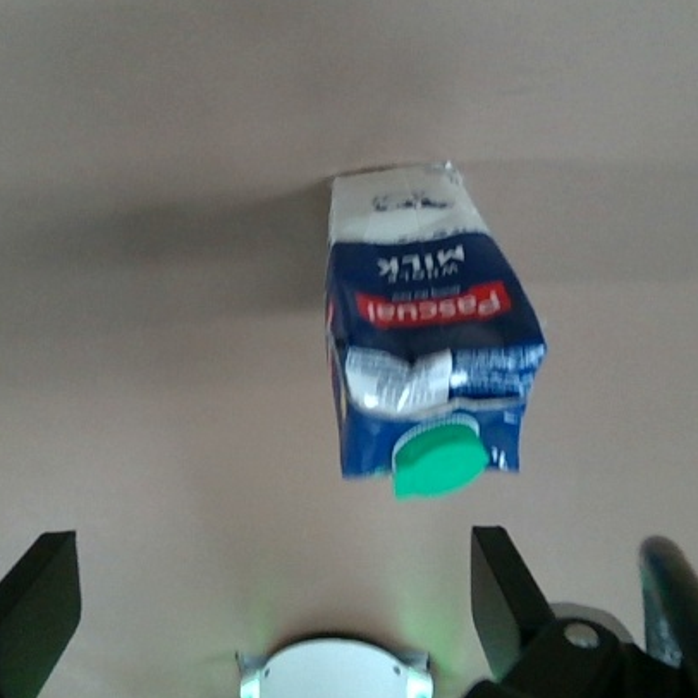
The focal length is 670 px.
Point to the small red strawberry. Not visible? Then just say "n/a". n/a
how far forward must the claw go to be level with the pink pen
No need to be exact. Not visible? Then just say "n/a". n/a
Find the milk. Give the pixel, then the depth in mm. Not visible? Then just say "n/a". (427, 355), 222 millimeters
